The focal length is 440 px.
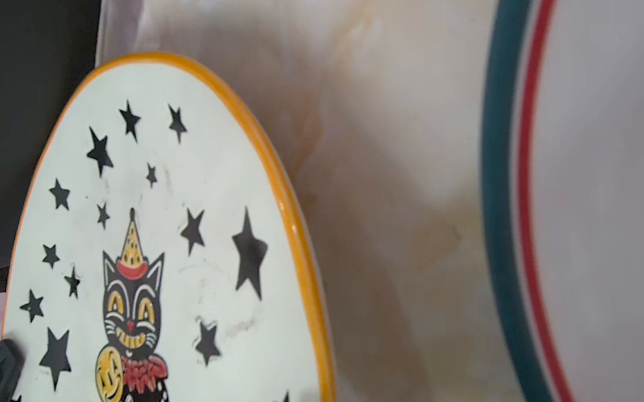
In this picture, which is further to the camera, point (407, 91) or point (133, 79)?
point (133, 79)

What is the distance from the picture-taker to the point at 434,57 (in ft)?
0.292

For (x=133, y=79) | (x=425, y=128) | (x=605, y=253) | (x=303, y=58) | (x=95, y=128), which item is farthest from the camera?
(x=95, y=128)

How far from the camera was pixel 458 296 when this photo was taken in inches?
3.85

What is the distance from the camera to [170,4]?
0.168 metres

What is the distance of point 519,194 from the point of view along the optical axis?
0.270ft

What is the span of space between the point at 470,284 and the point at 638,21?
0.177ft

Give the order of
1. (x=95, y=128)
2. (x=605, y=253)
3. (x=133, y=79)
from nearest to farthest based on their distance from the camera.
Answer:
(x=605, y=253) → (x=133, y=79) → (x=95, y=128)

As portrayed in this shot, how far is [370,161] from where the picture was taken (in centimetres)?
10.9

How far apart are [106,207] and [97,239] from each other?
0.59 inches

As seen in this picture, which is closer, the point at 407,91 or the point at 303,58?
the point at 407,91

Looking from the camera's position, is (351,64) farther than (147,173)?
No

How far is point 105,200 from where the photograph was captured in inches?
6.68

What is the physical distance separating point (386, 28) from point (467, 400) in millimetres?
82

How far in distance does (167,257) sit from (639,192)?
126mm

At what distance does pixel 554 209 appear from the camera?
7.8 cm

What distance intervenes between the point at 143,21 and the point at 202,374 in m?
0.141

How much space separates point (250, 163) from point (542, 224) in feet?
0.205

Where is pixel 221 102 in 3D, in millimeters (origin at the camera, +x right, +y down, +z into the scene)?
(-25, -23, 108)

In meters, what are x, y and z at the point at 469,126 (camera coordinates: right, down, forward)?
(0.029, -0.014, 0.087)

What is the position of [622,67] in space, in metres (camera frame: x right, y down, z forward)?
(0.044, -0.018, 0.065)

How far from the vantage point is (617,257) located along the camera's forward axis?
7.2cm

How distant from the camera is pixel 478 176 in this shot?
0.289 feet
